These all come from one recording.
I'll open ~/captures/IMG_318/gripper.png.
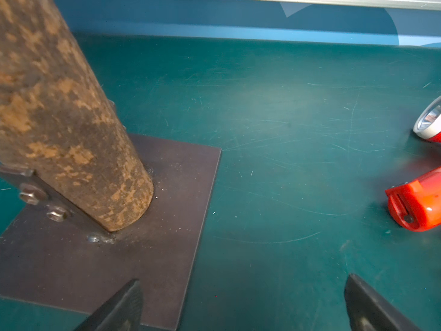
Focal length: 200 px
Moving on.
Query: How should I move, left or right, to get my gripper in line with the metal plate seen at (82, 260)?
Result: left
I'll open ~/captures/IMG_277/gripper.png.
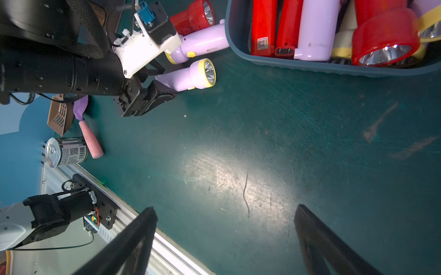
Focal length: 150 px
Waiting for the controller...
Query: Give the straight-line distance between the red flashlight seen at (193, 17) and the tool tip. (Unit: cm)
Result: 29.1 cm
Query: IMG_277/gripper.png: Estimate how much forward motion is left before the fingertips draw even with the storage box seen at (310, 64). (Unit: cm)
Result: 13.0 cm
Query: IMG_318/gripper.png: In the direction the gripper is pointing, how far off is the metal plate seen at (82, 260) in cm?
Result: 3.4 cm
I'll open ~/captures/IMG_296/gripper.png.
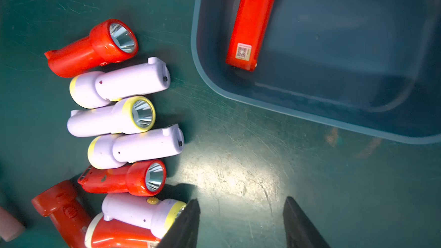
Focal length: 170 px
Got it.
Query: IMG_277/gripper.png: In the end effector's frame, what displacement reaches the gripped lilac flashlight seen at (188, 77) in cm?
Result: left by 5.7 cm, up by 4.7 cm, forward by 22.1 cm
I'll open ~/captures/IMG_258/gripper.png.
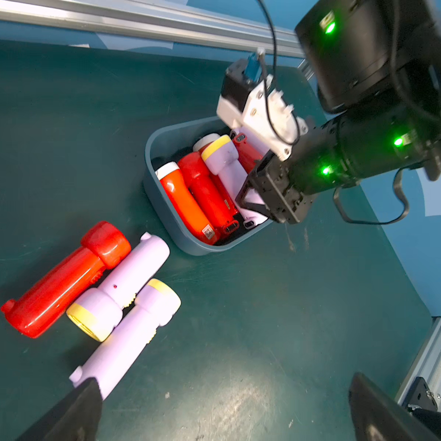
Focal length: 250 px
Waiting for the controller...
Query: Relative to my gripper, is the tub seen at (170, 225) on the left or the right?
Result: left
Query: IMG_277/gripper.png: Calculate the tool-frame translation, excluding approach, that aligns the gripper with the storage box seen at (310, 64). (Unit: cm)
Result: right by 10.3 cm, up by 7.4 cm
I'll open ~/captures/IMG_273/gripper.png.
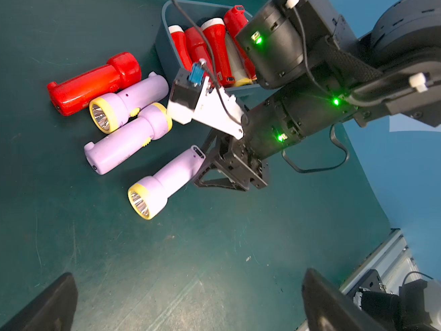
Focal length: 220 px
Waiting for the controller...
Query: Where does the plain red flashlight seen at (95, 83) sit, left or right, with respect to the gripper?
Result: left
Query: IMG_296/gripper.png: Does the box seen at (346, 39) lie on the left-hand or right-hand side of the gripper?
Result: right
